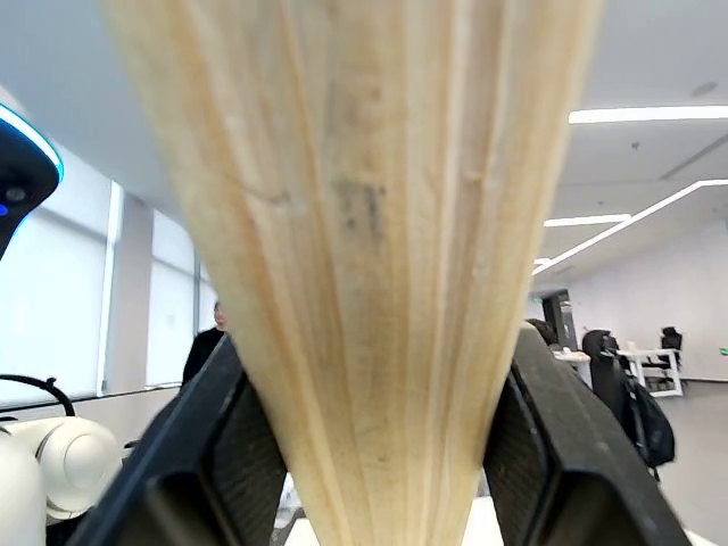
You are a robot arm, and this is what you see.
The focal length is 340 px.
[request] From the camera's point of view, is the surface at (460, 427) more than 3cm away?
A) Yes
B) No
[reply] A)
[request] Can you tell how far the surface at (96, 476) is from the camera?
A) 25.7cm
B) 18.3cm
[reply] A)
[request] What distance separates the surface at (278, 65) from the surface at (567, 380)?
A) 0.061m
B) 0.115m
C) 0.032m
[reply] A)
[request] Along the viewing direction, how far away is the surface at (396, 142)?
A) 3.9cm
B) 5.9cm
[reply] A)
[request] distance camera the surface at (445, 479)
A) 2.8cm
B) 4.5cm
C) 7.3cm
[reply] C)
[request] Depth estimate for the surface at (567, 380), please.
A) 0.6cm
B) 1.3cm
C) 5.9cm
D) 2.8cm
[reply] C)
